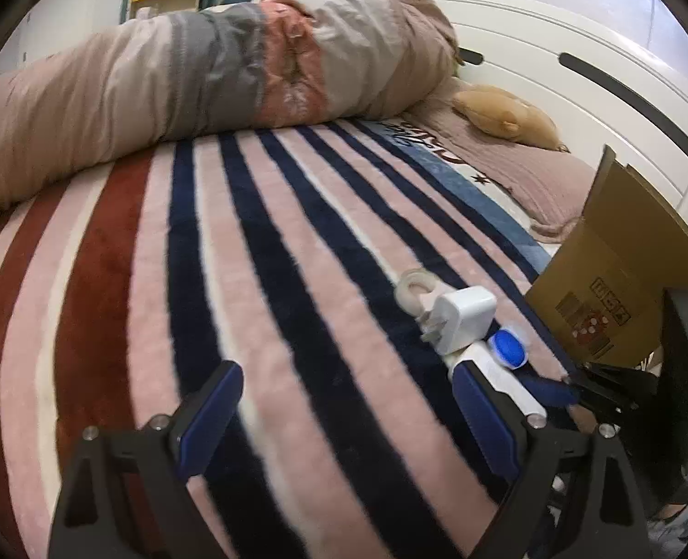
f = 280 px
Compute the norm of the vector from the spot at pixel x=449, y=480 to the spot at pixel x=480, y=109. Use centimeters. 56.5
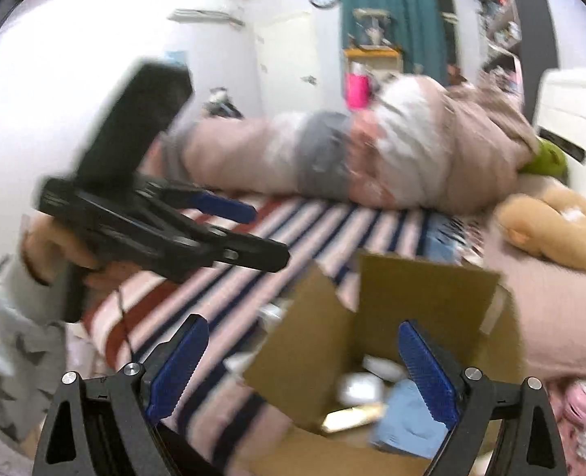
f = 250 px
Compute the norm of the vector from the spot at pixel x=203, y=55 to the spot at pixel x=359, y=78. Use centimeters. 184.4
